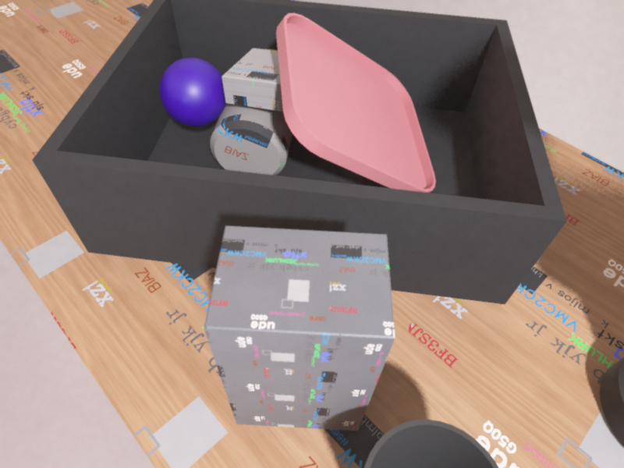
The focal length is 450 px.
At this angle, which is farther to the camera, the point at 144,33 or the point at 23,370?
the point at 23,370

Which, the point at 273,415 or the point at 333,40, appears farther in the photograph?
the point at 333,40

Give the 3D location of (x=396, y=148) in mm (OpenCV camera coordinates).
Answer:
(84, -84, 444)

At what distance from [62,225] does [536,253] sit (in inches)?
17.43

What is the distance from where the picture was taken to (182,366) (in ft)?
1.214

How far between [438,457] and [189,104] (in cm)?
36.2

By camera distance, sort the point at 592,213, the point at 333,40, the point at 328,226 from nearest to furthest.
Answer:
the point at 328,226 < the point at 333,40 < the point at 592,213

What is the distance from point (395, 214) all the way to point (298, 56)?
0.180 m

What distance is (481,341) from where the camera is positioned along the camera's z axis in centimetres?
39.3

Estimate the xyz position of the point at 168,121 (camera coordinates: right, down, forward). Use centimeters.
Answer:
(-17.9, -14.0, 56.0)

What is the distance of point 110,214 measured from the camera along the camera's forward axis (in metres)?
0.384

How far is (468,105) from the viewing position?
58.1cm

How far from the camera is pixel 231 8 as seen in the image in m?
0.524

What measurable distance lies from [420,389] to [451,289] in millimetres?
95

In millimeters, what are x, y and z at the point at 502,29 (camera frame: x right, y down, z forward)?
(210, -225, 495)

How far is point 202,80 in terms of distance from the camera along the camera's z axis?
428 mm

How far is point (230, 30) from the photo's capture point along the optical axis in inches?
21.48

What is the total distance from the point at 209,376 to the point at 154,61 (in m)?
0.351

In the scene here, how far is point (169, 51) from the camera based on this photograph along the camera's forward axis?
1.770ft

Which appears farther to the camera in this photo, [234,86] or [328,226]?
[234,86]

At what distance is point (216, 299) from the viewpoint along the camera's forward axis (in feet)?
0.741

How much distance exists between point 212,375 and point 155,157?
274 mm

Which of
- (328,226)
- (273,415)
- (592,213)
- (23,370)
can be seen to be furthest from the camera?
(23,370)
